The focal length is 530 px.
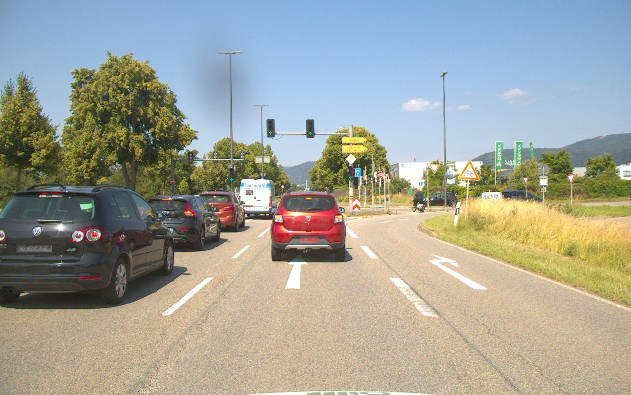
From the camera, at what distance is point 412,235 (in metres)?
19.8

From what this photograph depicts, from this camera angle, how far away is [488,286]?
8.85m

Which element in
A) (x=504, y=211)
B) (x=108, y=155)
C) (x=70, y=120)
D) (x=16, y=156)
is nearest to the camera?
(x=504, y=211)

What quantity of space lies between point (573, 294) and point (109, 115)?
57.6m

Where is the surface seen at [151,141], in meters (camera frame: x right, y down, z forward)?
(-20.18, -5.99, 63.14)

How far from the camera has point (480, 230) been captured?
19487mm

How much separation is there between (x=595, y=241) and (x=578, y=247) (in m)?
0.43

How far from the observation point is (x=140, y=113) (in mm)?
58268

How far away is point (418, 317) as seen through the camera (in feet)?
21.7

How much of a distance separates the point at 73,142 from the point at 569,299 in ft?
167

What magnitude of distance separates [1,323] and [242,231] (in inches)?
604

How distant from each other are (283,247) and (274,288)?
10.0 feet

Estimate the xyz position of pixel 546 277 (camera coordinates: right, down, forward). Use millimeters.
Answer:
(4159, 1460, 9797)

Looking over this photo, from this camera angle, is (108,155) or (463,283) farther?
(108,155)

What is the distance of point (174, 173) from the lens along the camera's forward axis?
245ft

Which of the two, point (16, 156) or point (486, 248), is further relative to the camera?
point (16, 156)

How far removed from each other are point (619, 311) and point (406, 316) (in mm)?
2892

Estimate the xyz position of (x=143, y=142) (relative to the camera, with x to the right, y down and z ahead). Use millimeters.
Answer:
(-19553, -5429, 58651)

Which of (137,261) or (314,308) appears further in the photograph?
(137,261)

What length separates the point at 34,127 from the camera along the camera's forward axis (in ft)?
124

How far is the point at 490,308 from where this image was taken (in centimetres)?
716

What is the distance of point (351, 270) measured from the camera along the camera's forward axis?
10.7m

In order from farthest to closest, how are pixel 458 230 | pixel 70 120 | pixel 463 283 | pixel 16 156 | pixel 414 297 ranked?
pixel 70 120 > pixel 16 156 > pixel 458 230 > pixel 463 283 > pixel 414 297
